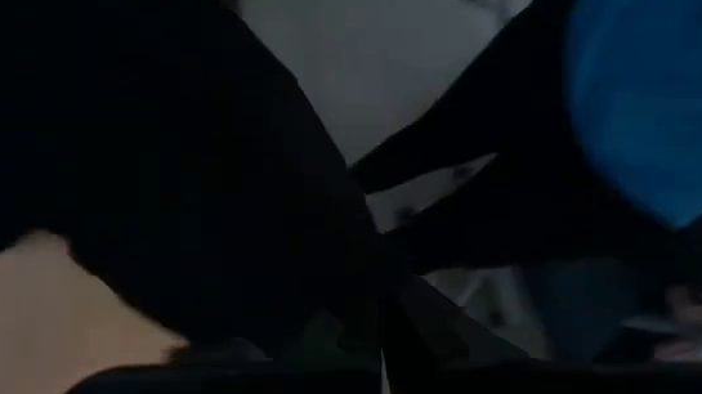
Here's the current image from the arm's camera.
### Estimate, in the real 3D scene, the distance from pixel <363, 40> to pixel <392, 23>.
around 0.19 meters

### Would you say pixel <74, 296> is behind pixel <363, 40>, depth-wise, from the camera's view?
no

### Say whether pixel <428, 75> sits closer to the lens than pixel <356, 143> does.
no

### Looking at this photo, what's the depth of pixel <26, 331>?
around 0.25 meters

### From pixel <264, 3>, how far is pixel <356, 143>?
around 0.53 meters

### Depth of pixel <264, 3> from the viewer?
around 1.31 meters

